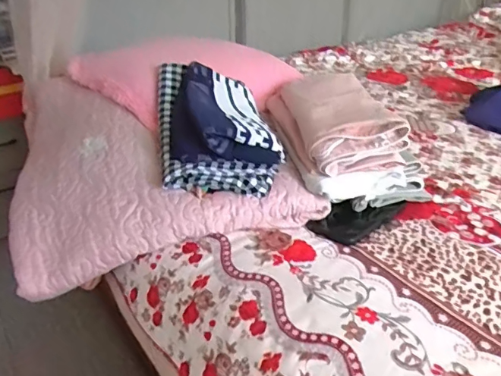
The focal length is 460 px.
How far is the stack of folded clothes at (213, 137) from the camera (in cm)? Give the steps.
Edge pixels: (198, 62), (198, 194)
Real size ~ 19.7 cm
Size in the image = 194 - 62 = 132 px
Depth = focal length * real size / size in the image = 460 * 19.7 / 132 = 68.7 cm
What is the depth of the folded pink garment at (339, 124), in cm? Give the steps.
Edge pixels: (278, 123), (408, 123)
Real size ~ 20.5 cm
Size in the image = 408 - 278 = 130 px
Depth = focal length * real size / size in the image = 460 * 20.5 / 130 = 72.5 cm
